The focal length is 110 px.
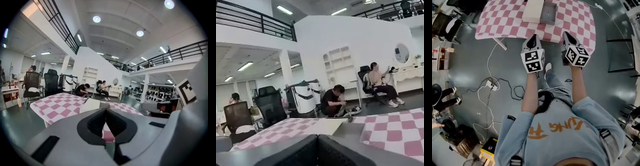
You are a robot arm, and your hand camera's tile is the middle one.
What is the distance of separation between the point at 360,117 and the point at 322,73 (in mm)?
3126

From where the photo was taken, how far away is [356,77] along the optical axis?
10.613ft

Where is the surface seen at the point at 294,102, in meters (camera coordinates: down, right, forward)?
(0.542, -0.706, 2.903)

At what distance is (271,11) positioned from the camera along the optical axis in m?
3.565

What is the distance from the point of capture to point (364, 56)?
10.175 ft

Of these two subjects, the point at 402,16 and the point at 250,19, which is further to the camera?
the point at 402,16

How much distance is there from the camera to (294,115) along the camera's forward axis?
9.271ft

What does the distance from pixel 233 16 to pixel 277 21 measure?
170.4 centimetres

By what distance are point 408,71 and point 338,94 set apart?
1.985 m

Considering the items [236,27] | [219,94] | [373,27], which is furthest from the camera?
[219,94]

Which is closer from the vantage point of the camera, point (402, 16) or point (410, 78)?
point (410, 78)

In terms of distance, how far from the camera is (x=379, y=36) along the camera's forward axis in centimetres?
287.1

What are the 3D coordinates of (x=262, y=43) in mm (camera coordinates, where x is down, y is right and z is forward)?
(-1130, -1676, 2812)

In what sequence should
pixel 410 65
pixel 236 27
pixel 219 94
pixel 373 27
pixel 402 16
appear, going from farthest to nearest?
1. pixel 219 94
2. pixel 402 16
3. pixel 373 27
4. pixel 410 65
5. pixel 236 27

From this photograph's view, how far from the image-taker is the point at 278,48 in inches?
131.89

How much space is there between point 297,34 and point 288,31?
525mm

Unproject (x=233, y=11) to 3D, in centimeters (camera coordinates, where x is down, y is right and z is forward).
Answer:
(-199.3, -239.2, 217.2)

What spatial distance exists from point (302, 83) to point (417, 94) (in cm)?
324.2

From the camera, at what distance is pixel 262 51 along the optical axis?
3.560m

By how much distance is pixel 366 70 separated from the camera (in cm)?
297.8

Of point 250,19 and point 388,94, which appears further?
point 250,19

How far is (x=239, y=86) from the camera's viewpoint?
5.966m

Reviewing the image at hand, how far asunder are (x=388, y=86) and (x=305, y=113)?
7.319 ft
